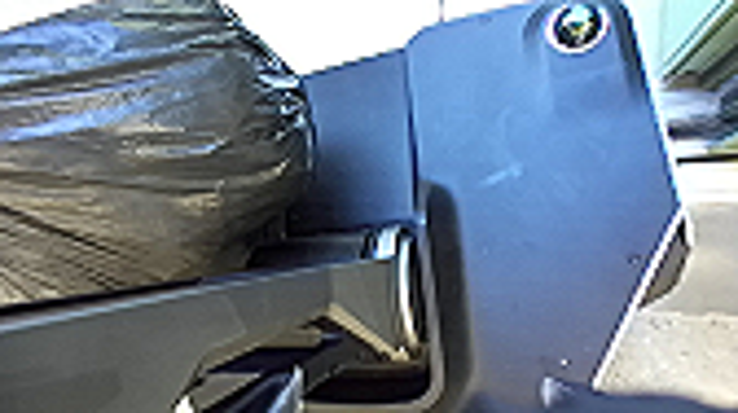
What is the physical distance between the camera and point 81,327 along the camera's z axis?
5.10 inches

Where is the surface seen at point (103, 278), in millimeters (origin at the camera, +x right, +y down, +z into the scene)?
(-177, 49, 266)

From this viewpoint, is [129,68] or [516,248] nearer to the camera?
[129,68]

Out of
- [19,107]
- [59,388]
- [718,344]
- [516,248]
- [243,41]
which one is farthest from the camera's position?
[718,344]

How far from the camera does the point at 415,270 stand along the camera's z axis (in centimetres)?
38.1

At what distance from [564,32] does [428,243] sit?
0.847 ft

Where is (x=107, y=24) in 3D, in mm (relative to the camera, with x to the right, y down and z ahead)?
(-175, -123, 266)

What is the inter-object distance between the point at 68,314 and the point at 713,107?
2.579ft

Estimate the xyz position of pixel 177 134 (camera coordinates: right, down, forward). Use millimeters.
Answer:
(-127, -48, 265)

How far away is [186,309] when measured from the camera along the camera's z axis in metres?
0.161

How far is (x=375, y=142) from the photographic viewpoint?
1.600ft

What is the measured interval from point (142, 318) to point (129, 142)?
0.499 ft

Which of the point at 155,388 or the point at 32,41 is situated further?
the point at 32,41

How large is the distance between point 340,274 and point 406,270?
9.4 cm

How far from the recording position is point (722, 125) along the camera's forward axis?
1.897ft

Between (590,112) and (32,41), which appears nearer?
(32,41)

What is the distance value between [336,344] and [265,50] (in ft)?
0.787

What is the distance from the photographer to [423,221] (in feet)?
1.358

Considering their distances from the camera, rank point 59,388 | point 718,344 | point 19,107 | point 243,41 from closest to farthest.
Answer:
point 59,388 < point 19,107 < point 243,41 < point 718,344

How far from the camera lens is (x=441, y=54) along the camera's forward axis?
0.461 meters

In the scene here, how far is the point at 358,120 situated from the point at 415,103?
0.255 ft

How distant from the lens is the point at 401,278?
355 millimetres

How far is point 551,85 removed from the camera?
407 millimetres
